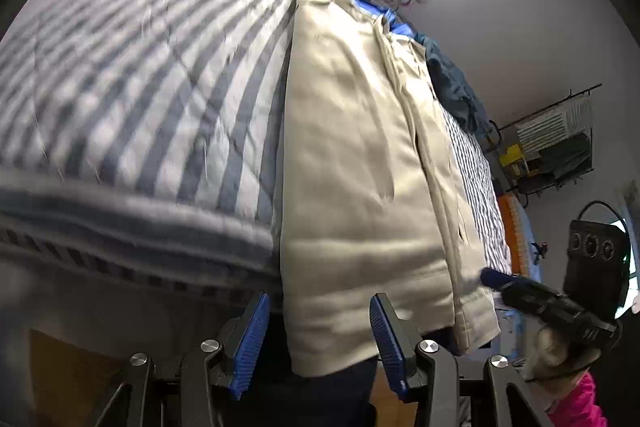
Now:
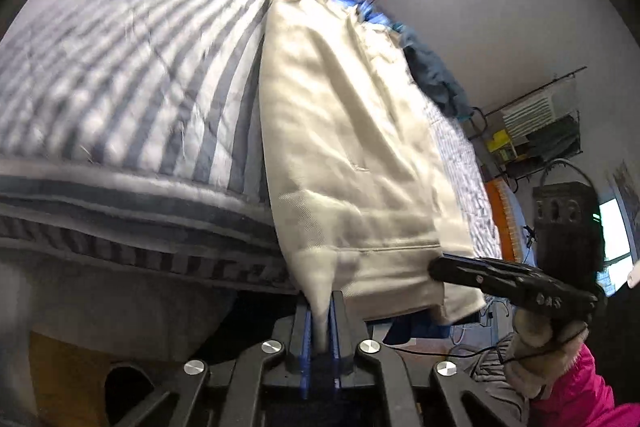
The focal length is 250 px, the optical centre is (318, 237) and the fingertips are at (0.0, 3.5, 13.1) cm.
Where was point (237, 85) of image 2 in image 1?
[264, 97]
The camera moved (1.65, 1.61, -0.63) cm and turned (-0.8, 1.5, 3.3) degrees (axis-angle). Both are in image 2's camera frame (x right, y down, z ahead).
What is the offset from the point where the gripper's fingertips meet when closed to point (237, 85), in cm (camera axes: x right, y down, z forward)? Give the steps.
Match in image 1: (264, 97)
Lens distortion: too large to triangulate
Estimated depth ≈ 14.0 cm
Right of the camera ≈ -5.5 cm
Down from the camera ≈ -10.3 cm
From the fingertips = (right, down, depth) − fingertips = (-5.5, -10.3, 14.0) − (0.0, 3.5, 13.1) = (-5.5, -13.8, 0.9) cm
Between the fingers? no
